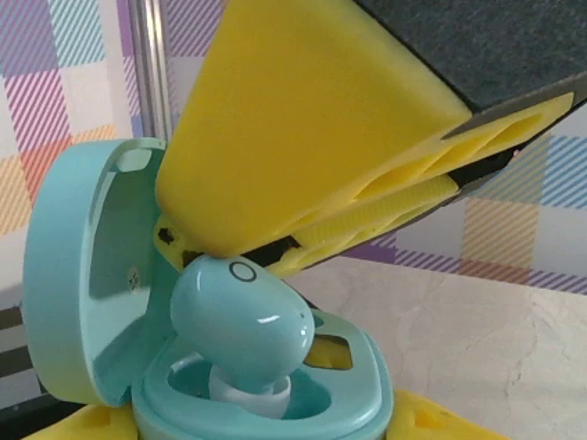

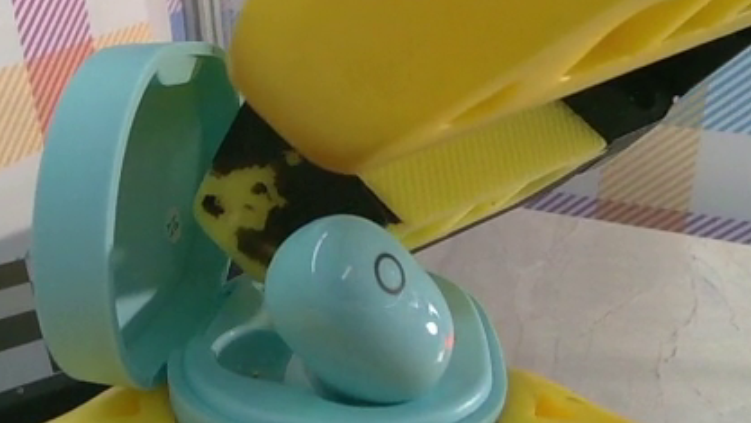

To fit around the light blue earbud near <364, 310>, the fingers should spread 0.021 metres.
